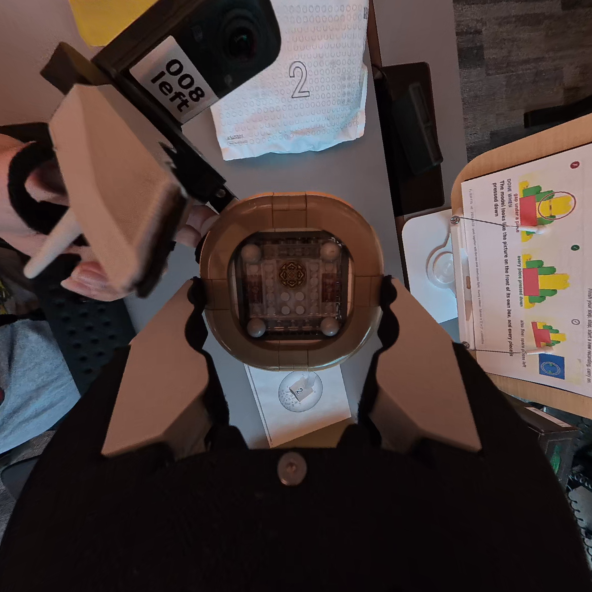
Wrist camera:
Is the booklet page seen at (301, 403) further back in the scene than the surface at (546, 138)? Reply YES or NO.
YES

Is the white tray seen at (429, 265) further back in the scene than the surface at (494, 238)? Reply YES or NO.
YES

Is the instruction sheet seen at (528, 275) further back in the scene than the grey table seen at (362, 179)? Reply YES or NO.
NO

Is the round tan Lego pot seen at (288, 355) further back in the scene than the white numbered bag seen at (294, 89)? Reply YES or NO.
NO

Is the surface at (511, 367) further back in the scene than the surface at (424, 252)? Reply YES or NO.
NO

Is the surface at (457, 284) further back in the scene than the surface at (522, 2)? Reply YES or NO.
NO

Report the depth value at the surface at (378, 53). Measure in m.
0.430 m

